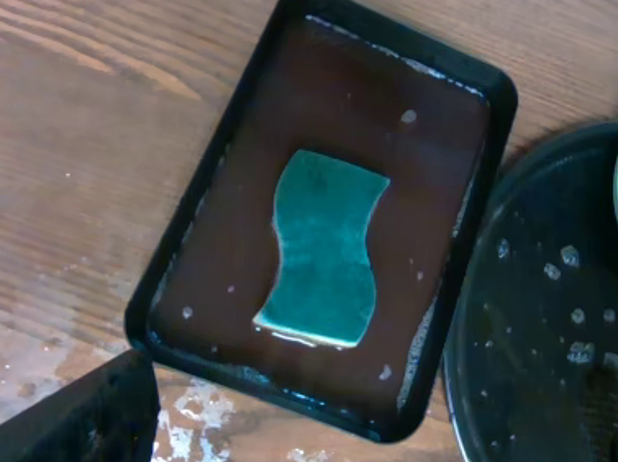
Input: Range to the green sponge seen at (x=320, y=244)? [centimeters]
Output: Approx. 35.4 cm.
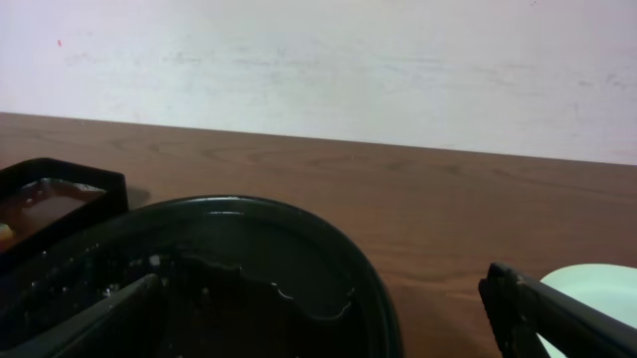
Input: Range to the large round glossy black tray seen at (x=248, y=205)? [centimeters]
Output: Approx. 39.4 cm.
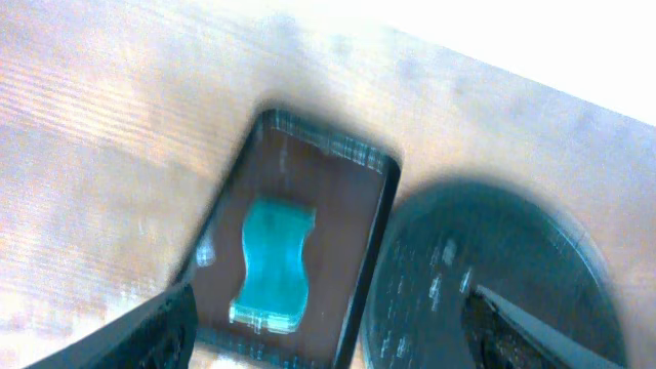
Input: Range to the teal sponge seen at (x=272, y=261)? [centimeters]
Output: Approx. 34.1 cm.
